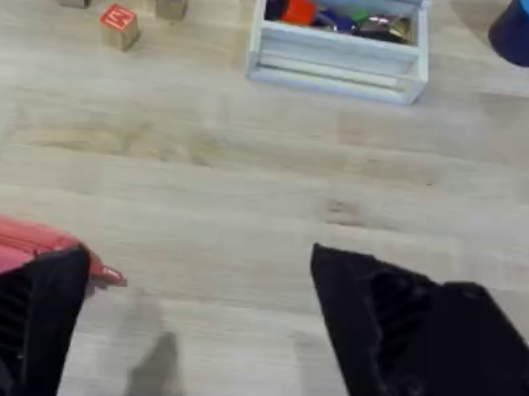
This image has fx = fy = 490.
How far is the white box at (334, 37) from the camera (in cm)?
50.7
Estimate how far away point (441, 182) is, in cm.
49.4
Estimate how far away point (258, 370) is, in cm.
41.6
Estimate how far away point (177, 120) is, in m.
0.50
